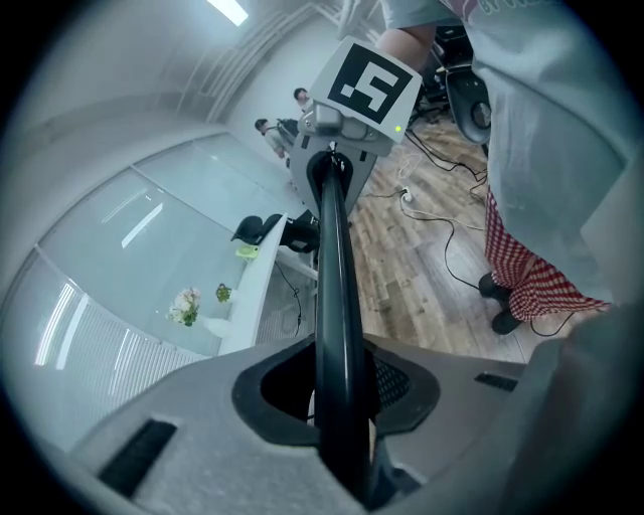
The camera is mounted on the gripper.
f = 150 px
Depth estimate for the surface at (330, 155), please.
Answer: 16.7 centimetres.
How far off is the surface at (403, 162) from the surface at (382, 139)?
Answer: 212.3 centimetres.
What's the z-distance of the surface at (398, 146) from the camera?
Answer: 192.0 centimetres.
Camera distance of the surface at (382, 139)?
Answer: 13.1 centimetres.
How far is the surface at (398, 146) away from the surface at (403, 270)?
Answer: 208.4 centimetres.
How far does the camera sit from the surface at (368, 123)?
Answer: 10.5 centimetres.
